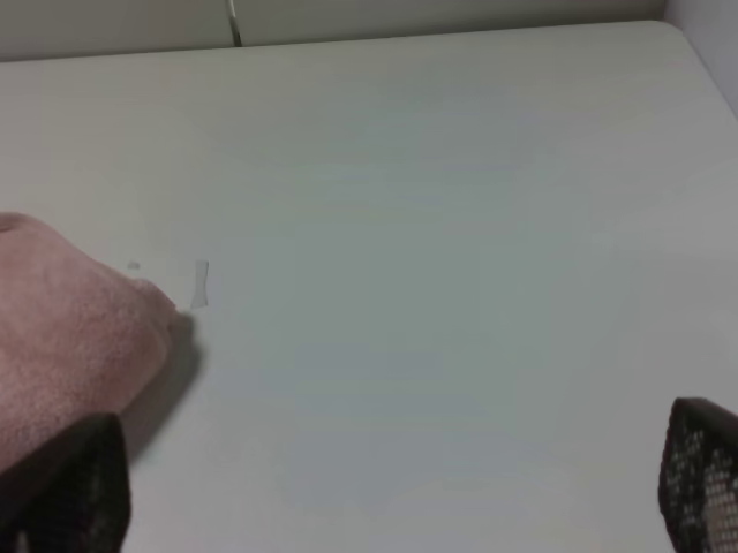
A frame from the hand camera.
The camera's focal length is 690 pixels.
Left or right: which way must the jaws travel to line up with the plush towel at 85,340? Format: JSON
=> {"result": "left"}
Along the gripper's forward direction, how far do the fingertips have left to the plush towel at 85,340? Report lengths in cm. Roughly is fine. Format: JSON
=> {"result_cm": 24}
